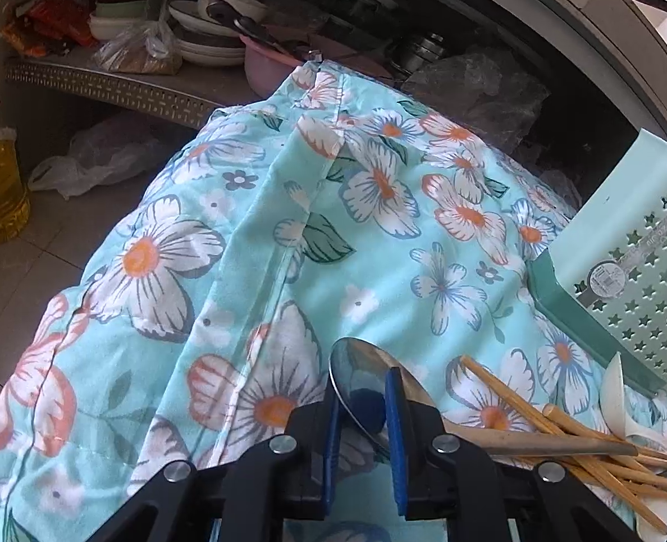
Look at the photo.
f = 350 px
### Can you tell if point (305, 477) is closer to the camera than the metal spoon at (363, 381)? Yes or no?
Yes

### Which of the two, point (232, 310) or point (626, 228), is further from the camera?
For point (232, 310) versus point (626, 228), the deeper object is point (626, 228).

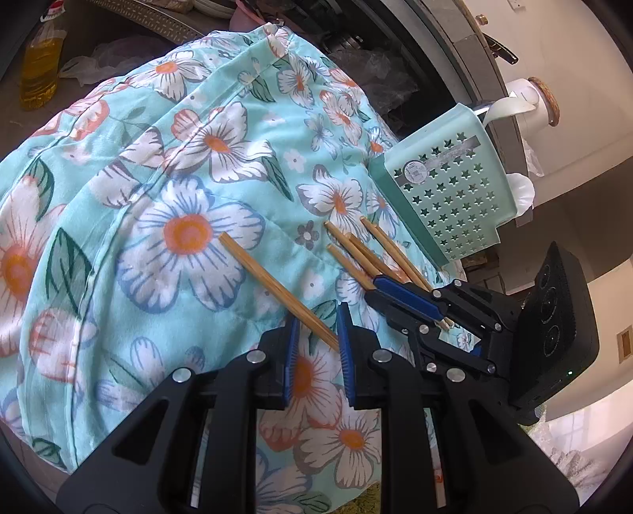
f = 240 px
### Can you tell if point (383, 70) is closer to the camera than the single chopstick at (273, 285)? Yes or no?
No

### Which of the two, point (303, 47) or point (121, 214), is further from the camera?
For point (303, 47) versus point (121, 214), the deeper object is point (303, 47).

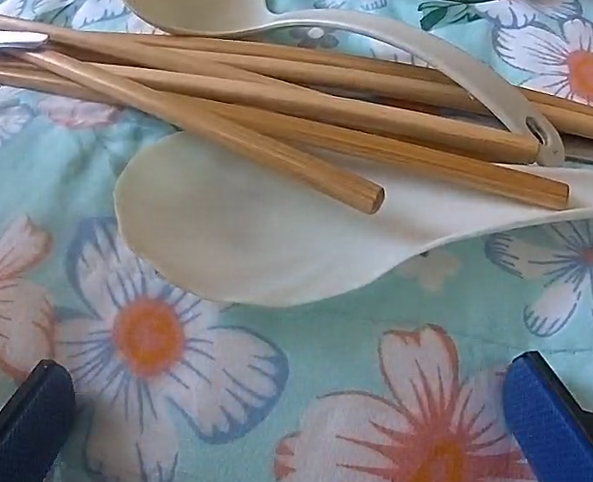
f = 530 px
### Which of the two, the flat white rice paddle at (257, 244) or the flowered cloth at (378, 425), is further from the camera?
For the flat white rice paddle at (257, 244) versus the flowered cloth at (378, 425), the deeper object is the flat white rice paddle.

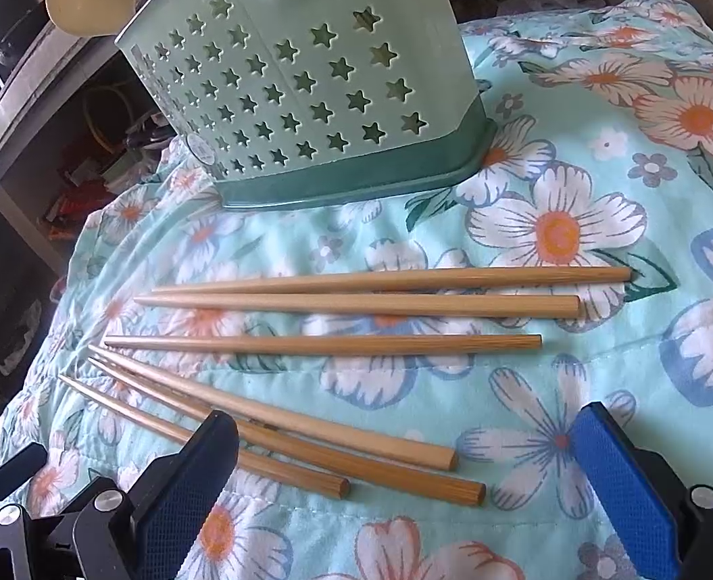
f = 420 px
### Which of the two, the caddy at (299, 95) or point (464, 430), is further from the camera?
For the caddy at (299, 95) versus point (464, 430), the deeper object is the caddy at (299, 95).

